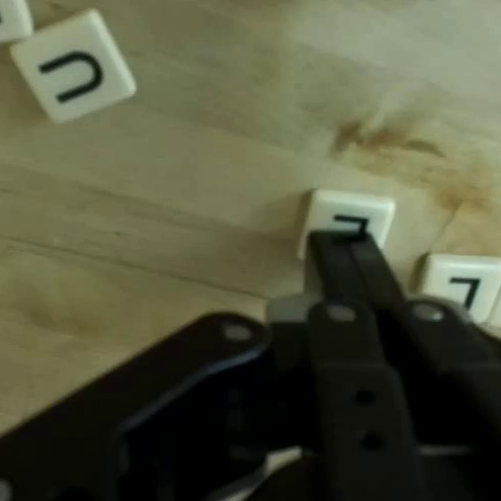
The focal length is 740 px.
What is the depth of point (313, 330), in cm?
12.3
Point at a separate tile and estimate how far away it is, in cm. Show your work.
Location: (350, 207)
Opposite edges: (303, 223), (390, 232)
Size in the image = sqrt((390 - 303)^2 + (232 - 223)^2) = 87 px
Real size ≈ 2.0 cm
Distance = focal length * real size / size in the image = 740 * 2.0 / 87 = 17.0 cm
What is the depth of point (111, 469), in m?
0.092
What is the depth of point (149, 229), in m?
0.172
